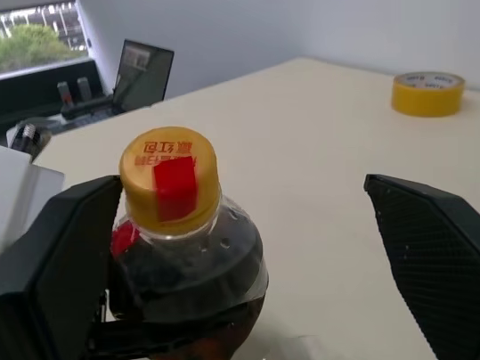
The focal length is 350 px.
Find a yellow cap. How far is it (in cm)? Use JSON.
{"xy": [172, 194], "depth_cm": 9.2}
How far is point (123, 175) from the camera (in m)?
0.096
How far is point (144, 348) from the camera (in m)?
0.120
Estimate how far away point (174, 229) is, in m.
0.101
